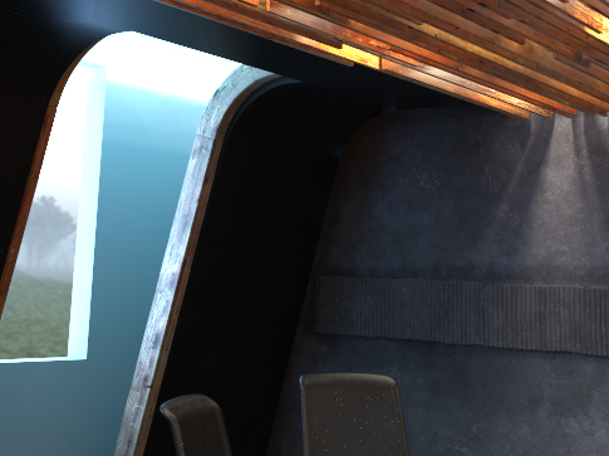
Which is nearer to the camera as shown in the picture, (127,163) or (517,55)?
(517,55)

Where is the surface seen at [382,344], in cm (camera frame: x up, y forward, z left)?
(-87, 893, -59)

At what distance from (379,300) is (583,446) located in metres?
1.80

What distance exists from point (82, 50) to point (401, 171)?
3351mm

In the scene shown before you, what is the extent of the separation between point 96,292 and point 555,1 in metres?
4.85

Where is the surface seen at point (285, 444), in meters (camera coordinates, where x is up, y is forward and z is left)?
(-1.69, 9.37, 0.17)

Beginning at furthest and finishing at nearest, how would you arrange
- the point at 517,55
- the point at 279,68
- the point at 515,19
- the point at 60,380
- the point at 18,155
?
the point at 60,380, the point at 279,68, the point at 18,155, the point at 517,55, the point at 515,19

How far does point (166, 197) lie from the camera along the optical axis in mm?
9246

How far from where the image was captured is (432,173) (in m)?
8.75

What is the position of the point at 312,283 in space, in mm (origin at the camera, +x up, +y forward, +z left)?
(-435, 9310, -55)

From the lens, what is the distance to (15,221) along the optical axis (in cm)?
653

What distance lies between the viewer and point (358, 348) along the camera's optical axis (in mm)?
9046

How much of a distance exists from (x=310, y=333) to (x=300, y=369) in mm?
301

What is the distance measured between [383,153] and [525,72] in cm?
257

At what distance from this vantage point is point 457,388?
8573 millimetres

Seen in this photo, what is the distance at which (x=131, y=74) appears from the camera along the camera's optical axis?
885cm

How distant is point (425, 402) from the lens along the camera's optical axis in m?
8.72

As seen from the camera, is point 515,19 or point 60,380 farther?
point 60,380

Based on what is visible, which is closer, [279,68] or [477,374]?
[279,68]

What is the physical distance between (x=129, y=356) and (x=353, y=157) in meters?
2.38

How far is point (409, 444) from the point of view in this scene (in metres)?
8.77

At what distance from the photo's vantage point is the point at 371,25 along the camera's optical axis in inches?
208

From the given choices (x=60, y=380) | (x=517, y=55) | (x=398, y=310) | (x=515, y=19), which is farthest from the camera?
(x=398, y=310)
